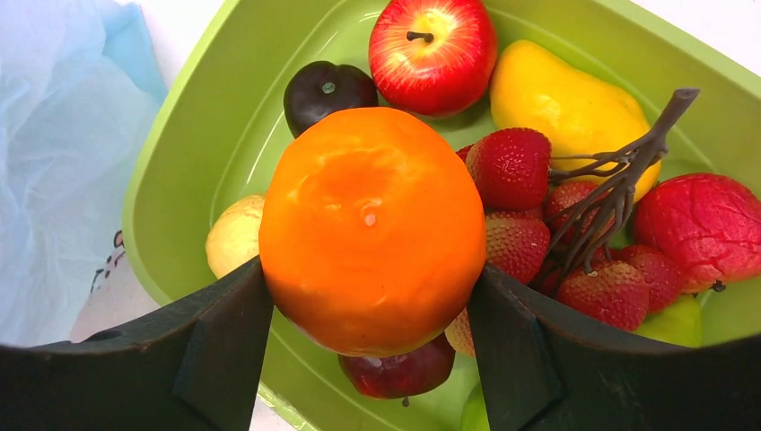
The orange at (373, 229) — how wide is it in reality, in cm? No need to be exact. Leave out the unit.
7
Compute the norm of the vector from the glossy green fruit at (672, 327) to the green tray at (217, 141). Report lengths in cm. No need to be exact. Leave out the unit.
30
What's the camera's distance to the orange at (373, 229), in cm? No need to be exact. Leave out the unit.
11
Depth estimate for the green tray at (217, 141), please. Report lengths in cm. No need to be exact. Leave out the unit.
28
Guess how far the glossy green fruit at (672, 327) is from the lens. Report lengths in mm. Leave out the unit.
208
